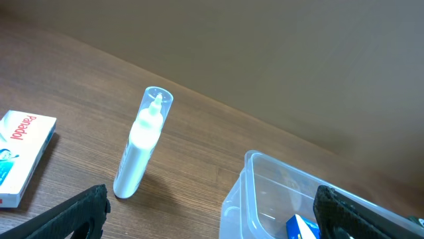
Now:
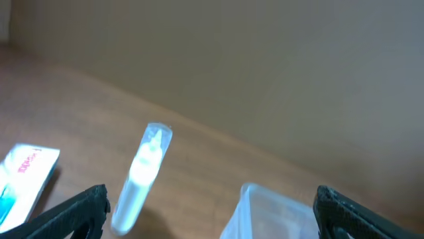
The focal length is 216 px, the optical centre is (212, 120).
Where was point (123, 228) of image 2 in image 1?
[125, 194]
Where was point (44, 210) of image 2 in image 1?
[44, 176]
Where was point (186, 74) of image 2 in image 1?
[186, 39]
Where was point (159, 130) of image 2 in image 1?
[159, 93]
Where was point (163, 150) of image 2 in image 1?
[164, 114]
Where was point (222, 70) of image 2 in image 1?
[224, 35]
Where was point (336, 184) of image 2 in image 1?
[337, 154]
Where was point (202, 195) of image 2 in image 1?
[204, 163]
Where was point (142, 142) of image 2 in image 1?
[142, 105]
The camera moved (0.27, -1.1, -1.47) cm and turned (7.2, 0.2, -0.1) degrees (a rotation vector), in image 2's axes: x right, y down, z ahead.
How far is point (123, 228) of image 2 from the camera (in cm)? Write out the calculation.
Same point in image 1: (125, 194)
Lens distortion: small
With the camera's turn undone = (125, 194) rotated by (-7.2, -0.2, 0.1) degrees = (119, 226)
Parallax in x = 119 - 123 = -4 px, too small to triangulate
Depth by eye ≈ 25.6 cm
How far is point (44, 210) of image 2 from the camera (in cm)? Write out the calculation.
Same point in image 1: (44, 176)
Lens distortion: small
With the camera's turn undone = (44, 176) rotated by (-7.2, -0.2, 0.1) degrees = (36, 206)
Parallax in x = 36 - 44 = -8 px, too small to triangulate
Depth by eye ≈ 24.5 cm
